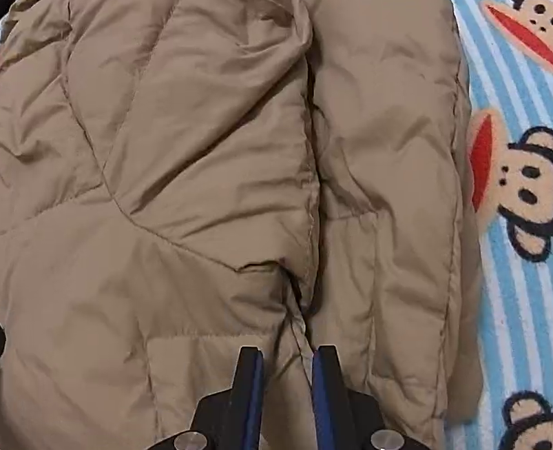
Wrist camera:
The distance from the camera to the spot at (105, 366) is 0.133 m.
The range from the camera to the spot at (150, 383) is 0.130 m.
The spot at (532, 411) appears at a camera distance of 0.170 m.
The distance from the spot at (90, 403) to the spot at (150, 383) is 0.027 m.
